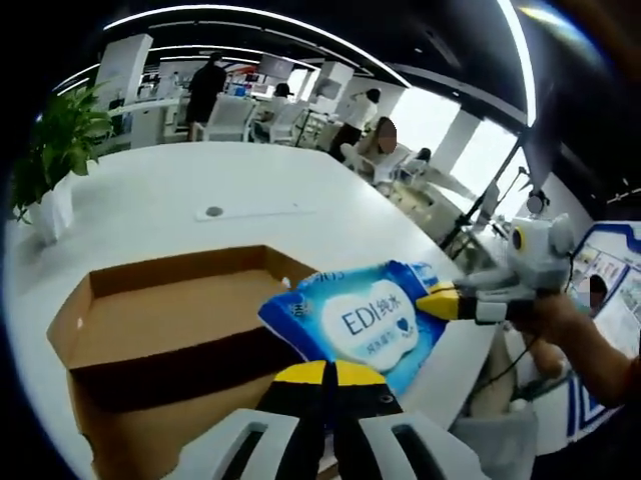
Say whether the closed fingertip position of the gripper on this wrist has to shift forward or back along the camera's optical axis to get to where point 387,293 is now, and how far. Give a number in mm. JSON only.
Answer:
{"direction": "forward", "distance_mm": 70}

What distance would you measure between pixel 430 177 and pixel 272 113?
3378mm

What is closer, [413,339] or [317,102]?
[413,339]

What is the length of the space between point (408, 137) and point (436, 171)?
3.544 ft

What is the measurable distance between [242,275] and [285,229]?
0.611ft

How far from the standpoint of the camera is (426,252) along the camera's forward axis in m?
0.65

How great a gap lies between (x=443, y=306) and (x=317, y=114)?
369.1 centimetres

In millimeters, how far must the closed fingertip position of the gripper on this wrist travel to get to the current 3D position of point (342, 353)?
12

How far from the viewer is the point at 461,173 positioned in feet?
11.24

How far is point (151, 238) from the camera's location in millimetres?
292

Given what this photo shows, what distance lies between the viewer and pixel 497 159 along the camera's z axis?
2.77 meters

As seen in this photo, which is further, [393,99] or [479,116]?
[393,99]

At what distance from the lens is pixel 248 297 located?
0.24m

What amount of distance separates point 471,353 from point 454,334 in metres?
0.07

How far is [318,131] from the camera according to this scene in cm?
370.8

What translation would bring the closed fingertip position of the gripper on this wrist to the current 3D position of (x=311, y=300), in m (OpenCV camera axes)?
(-0.011, -0.024, 0.018)

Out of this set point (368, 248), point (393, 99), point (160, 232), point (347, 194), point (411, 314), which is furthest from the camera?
point (393, 99)

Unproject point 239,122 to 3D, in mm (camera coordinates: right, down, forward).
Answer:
(-902, -1376, 1610)

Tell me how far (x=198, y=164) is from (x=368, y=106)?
3.05 m

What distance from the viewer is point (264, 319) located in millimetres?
131

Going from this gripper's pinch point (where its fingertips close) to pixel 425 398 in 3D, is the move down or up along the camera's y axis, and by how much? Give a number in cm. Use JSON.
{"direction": "down", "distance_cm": 17.9}

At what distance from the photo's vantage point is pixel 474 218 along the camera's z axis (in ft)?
2.75

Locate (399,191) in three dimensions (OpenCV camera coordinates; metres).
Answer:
(1.241, -1.290, 3.594)

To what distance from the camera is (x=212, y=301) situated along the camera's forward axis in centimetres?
21.7

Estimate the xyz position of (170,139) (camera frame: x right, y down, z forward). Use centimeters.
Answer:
(-218.4, -166.6, 188.3)

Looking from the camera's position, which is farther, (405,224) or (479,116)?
(479,116)

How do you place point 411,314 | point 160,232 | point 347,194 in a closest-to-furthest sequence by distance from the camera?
1. point 411,314
2. point 160,232
3. point 347,194
